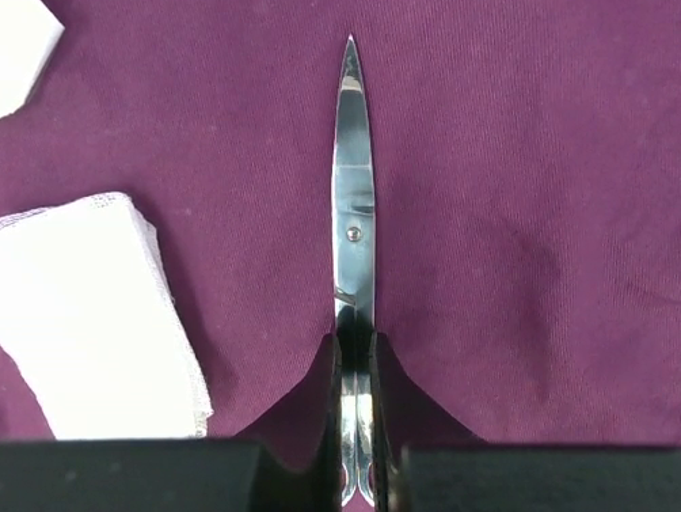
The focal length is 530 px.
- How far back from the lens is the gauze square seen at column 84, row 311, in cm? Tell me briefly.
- 14.4 cm, roughly.
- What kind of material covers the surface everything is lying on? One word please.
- Fabric
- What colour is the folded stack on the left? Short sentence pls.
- The folded stack is white.
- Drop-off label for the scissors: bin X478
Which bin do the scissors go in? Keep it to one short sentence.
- The scissors go in bin X478.
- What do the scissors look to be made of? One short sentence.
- They look like they're made of shiny metal.
